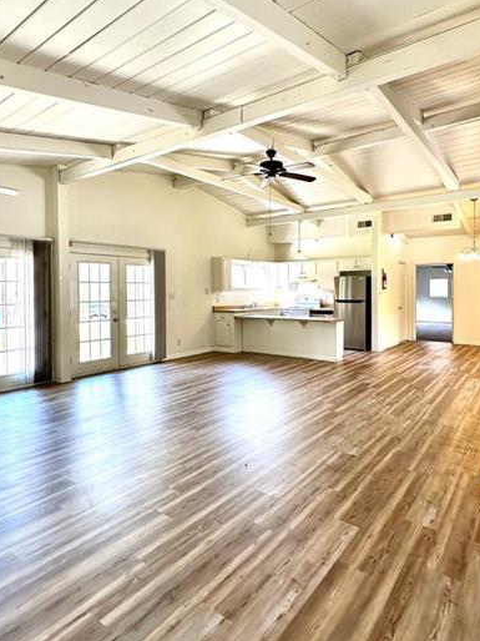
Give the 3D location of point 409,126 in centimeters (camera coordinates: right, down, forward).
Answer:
(183, -210, 407)

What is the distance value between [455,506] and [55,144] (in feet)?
17.2

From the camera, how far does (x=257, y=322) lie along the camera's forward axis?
875 cm

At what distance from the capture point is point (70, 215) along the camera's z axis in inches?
246

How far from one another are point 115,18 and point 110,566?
3160 mm

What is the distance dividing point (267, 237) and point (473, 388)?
6361mm

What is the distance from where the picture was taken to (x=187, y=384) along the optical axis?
6040 mm

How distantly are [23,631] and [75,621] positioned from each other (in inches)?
8.1

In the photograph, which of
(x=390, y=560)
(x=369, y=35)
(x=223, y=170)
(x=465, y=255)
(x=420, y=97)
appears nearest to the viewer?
(x=390, y=560)

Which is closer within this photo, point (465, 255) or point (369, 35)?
point (369, 35)

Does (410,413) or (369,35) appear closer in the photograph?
(369,35)

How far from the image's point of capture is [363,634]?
5.64ft

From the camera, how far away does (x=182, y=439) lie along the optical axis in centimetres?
389

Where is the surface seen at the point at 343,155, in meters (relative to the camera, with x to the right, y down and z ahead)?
(1.70, -2.72, 6.25)

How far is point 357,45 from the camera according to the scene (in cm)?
277

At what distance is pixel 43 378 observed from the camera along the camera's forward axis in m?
6.29

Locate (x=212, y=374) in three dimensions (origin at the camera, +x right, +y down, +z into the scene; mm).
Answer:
(-439, 866, 6701)

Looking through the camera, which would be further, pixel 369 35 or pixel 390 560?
pixel 369 35

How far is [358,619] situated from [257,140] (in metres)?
4.73

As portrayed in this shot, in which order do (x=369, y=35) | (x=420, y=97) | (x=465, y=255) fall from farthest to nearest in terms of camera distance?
(x=465, y=255) → (x=420, y=97) → (x=369, y=35)

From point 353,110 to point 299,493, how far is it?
411 centimetres

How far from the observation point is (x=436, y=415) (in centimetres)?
441

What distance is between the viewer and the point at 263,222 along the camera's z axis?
9.49 meters
